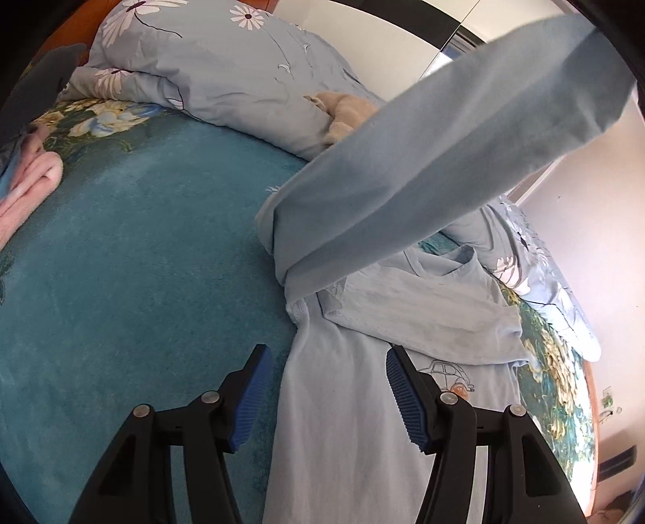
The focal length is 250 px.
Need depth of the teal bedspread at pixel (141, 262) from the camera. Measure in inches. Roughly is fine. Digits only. 6
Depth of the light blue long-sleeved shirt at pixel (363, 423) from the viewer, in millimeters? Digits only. 154
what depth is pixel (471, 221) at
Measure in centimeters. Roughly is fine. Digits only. 39
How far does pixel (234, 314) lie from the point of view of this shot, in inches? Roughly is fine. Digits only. 7
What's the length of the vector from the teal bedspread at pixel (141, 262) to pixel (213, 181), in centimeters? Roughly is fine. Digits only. 13
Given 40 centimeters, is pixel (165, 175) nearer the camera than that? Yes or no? Yes.
